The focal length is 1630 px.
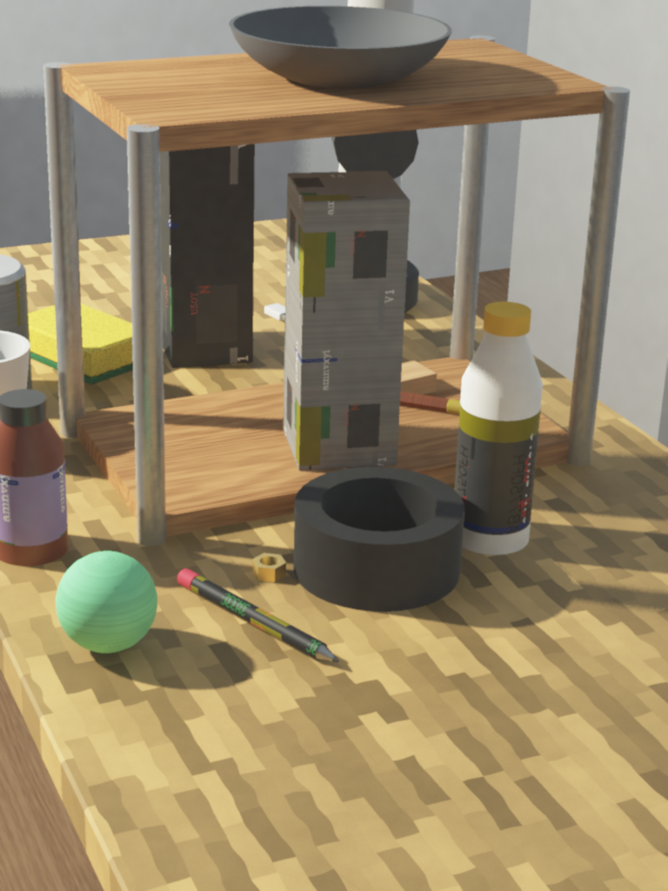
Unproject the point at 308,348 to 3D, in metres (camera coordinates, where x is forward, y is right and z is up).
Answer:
(1.126, -0.018, 0.067)

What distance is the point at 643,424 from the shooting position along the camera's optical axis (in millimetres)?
3074

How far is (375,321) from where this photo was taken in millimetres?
1127

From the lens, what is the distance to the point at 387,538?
100.9 cm

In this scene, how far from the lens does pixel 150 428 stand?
3.459ft

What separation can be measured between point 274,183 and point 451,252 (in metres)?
0.571

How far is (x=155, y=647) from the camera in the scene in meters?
0.977

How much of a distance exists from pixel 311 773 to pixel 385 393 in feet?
1.170

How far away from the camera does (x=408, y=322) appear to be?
1.488 meters

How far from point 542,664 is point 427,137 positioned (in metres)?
3.311

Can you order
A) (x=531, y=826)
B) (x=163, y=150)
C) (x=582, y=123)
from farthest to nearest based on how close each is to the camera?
(x=582, y=123)
(x=163, y=150)
(x=531, y=826)

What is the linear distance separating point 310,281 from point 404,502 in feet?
0.534

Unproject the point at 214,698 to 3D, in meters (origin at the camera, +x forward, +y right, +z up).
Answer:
(0.930, -0.068, -0.144)

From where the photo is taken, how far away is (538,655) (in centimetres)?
98.1

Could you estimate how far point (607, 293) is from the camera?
116.9 centimetres

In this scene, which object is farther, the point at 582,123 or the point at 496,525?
the point at 582,123

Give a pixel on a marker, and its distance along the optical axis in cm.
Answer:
(256, 616), 99.5 cm

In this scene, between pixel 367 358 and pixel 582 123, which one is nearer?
pixel 367 358
